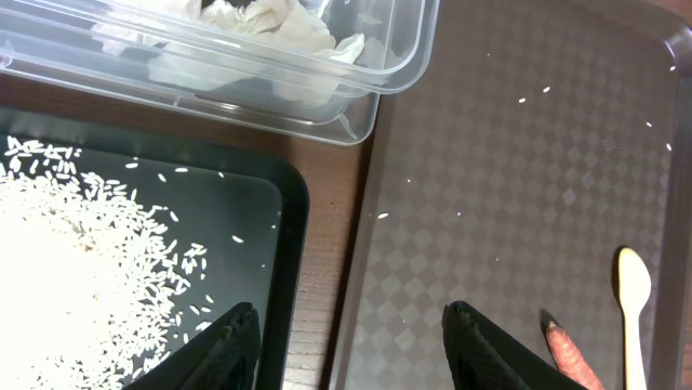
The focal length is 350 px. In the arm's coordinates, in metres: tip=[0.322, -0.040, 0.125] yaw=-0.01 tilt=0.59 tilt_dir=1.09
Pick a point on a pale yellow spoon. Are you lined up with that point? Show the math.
Pale yellow spoon: pixel (633, 272)
Where the gripper would land: (288, 263)
Gap right in the image ≈ 0.288 m
Gap up in the image ≈ -0.017 m
Image right, in the arm's axes = (cos(yaw), sin(yaw)) = (cos(-0.01), sin(-0.01)) = (1.000, -0.010)
Image up, in the arm's axes = (-sin(yaw), cos(yaw)) = (0.010, 1.000)
Move = gap right × image right + gap up × image up = 0.288 × (1.000, -0.010) + (-0.017) × (0.010, 1.000) = (0.288, -0.020) m
Goal = tip + move = (0.322, -0.040) + (0.288, -0.020) = (0.610, -0.060) m
Length of the move = √(0.288² + (-0.020)²) = 0.289 m
Lined up (within 0.02 m)? 0.289 ≥ 0.02, so no
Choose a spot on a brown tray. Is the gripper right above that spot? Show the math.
Brown tray: pixel (530, 177)
Where the gripper would land: (288, 263)
Gap right in the image ≈ 0.188 m
Gap up in the image ≈ 0.061 m
Image right, in the arm's axes = (cos(yaw), sin(yaw)) = (cos(-0.01), sin(-0.01)) = (1.000, -0.010)
Image up, in the arm's axes = (-sin(yaw), cos(yaw)) = (0.010, 1.000)
Move = gap right × image right + gap up × image up = 0.188 × (1.000, -0.010) + 0.061 × (0.010, 1.000) = (0.189, 0.059) m
Goal = tip + move = (0.322, -0.040) + (0.189, 0.059) = (0.511, 0.019) m
Length of the move = √(0.189² + 0.059²) = 0.198 m
Lined up (within 0.02 m)? 0.198 ≥ 0.02, so no
